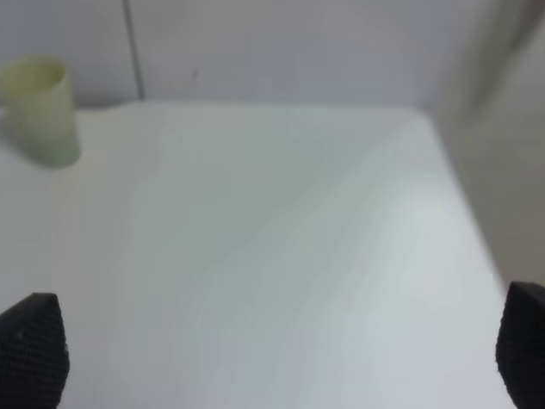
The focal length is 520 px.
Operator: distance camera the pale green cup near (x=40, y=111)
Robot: 51.3 centimetres
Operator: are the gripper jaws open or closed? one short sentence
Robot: The gripper jaws are wide open.
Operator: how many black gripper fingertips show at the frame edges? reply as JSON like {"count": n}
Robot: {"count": 2}
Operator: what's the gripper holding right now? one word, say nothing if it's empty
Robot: nothing
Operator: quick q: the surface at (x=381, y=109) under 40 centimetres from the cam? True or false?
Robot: false
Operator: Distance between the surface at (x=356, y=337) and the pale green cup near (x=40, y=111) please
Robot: 37.2 centimetres
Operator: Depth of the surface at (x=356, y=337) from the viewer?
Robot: 46.9 centimetres
